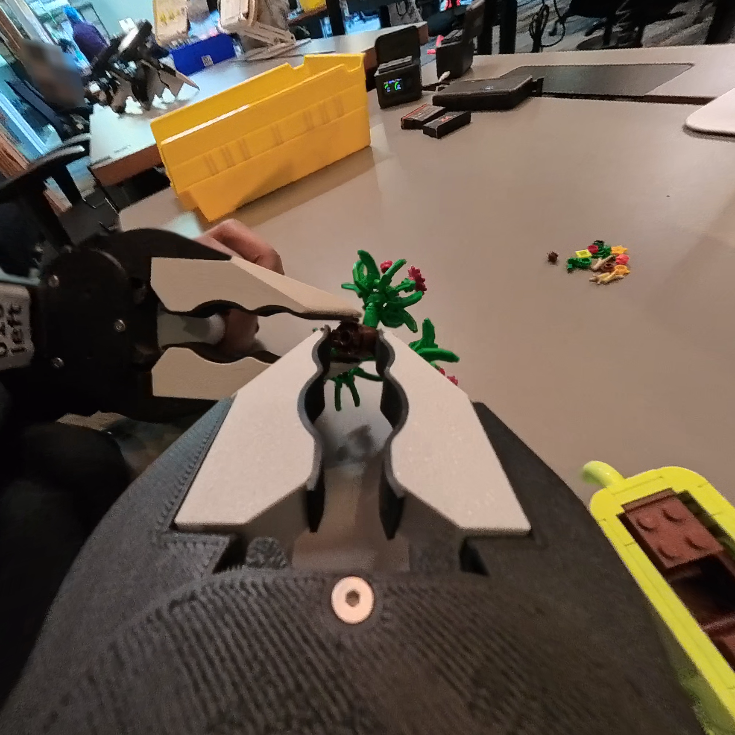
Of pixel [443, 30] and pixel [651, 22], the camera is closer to pixel [651, 22].
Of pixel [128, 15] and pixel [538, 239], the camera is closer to pixel [538, 239].
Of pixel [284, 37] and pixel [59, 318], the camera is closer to pixel [59, 318].
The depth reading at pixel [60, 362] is 16.7 centimetres.
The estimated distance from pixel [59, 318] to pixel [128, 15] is 649.2 centimetres.
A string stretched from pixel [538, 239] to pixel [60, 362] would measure 32.7 centimetres.
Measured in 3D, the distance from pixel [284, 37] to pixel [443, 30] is 210.9 centimetres.
